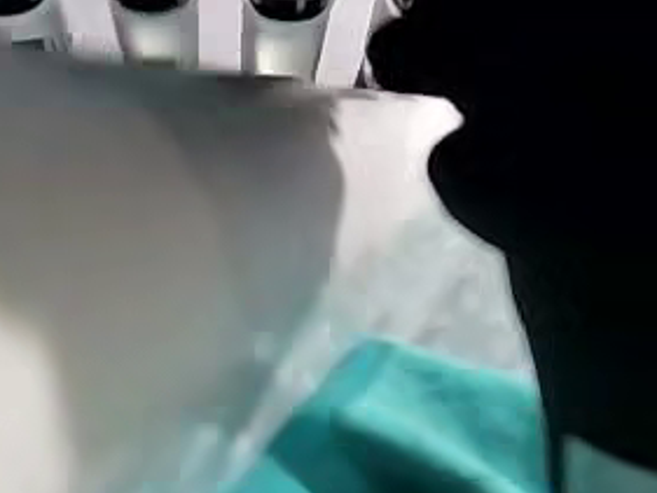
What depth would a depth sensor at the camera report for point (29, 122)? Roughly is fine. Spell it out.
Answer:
six centimetres
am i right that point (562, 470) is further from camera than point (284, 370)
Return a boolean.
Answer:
false
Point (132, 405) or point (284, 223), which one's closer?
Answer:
point (132, 405)
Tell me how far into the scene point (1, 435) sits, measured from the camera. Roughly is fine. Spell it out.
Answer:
six centimetres
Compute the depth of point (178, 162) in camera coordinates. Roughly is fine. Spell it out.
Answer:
eight centimetres
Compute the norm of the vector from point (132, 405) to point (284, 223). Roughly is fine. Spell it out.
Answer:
three centimetres
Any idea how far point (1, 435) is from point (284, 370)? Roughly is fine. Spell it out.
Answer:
five centimetres
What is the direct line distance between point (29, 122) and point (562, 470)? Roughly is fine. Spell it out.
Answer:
six centimetres
